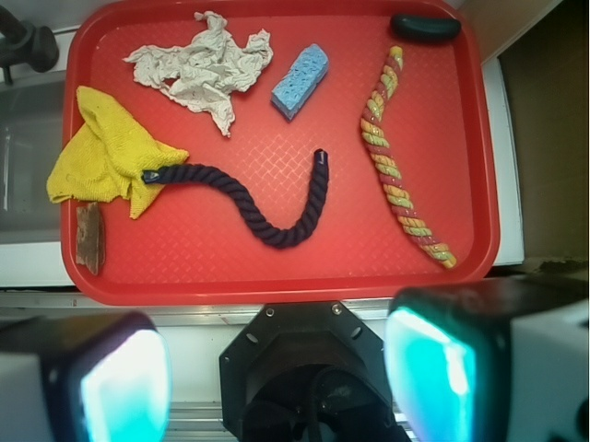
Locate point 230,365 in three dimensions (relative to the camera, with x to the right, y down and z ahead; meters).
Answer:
(-0.044, 0.122, 0.261)

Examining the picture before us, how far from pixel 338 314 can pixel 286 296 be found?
0.159 ft

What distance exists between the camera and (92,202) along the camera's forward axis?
284 mm

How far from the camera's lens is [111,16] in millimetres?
283

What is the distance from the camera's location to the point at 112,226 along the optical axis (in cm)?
28.7

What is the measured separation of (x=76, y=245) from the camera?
0.271 meters

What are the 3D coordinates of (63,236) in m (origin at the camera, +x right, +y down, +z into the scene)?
(-0.202, 0.010, 0.272)

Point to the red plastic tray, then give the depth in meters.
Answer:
(276, 276), 0.284 meters

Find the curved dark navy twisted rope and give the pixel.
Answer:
(265, 229)

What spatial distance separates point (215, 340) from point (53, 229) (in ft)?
0.646

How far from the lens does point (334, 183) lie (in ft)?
0.947

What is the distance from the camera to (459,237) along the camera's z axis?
284 mm

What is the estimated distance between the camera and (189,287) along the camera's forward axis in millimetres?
278

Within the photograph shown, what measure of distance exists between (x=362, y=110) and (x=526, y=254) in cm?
22.1

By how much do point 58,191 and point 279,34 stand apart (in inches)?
10.28

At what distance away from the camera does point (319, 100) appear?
294 mm
